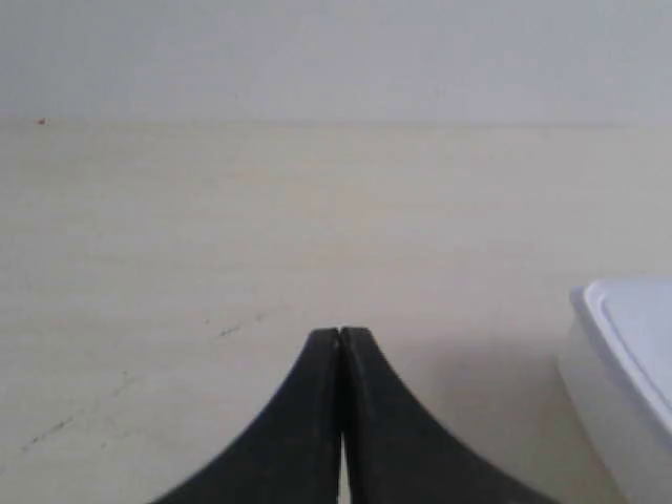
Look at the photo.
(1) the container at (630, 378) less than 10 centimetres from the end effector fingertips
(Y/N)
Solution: N
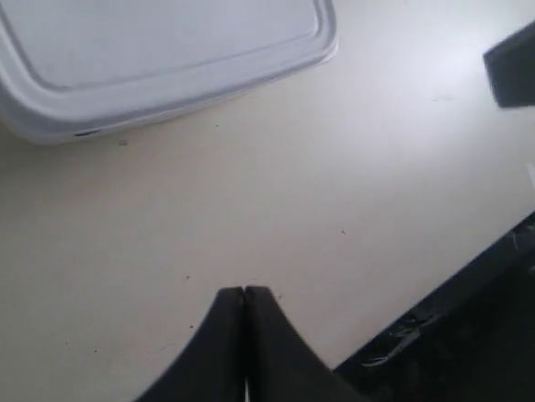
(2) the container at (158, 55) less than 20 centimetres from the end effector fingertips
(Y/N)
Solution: Y
